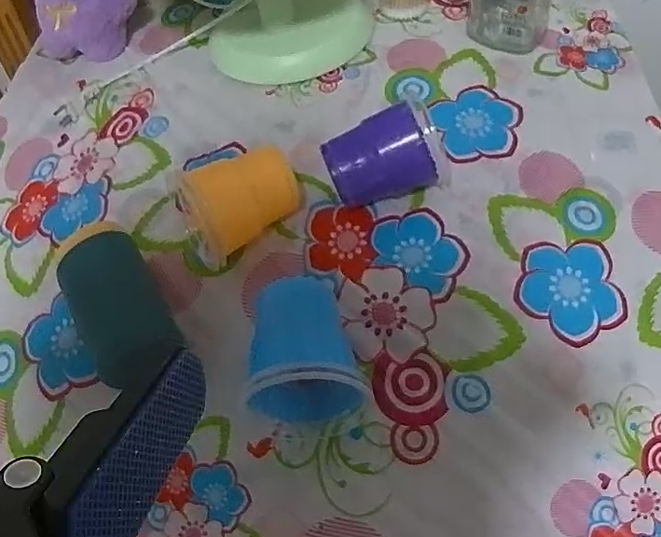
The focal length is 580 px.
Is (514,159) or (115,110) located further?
(115,110)

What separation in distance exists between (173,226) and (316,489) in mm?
239

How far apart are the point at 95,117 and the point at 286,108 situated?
211 mm

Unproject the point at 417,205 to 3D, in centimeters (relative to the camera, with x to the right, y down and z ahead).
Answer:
(6.7, -4.9, 44.0)

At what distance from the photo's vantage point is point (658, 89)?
711 mm

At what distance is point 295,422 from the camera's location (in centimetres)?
36.3

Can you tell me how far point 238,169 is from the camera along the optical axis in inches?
15.89

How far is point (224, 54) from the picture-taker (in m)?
0.556

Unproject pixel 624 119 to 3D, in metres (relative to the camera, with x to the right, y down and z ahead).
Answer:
(0.265, -0.132, 0.459)

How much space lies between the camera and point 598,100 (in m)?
0.475

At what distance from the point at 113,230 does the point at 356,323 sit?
189 mm

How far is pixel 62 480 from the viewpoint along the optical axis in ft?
0.255

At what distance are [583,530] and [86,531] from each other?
0.312 m

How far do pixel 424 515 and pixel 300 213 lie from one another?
9.59 inches

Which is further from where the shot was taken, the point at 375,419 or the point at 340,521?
the point at 375,419

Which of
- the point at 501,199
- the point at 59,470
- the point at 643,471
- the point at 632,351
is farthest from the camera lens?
the point at 501,199

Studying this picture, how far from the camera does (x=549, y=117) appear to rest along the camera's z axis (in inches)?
18.52

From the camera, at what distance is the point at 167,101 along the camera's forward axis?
548mm

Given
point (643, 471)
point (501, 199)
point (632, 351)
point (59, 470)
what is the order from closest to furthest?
point (59, 470)
point (643, 471)
point (632, 351)
point (501, 199)

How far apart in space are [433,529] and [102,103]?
0.509 m

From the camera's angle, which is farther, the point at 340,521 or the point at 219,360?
the point at 219,360

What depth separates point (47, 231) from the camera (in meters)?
0.479

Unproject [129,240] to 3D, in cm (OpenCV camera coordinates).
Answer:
(-15.0, -1.6, 40.8)
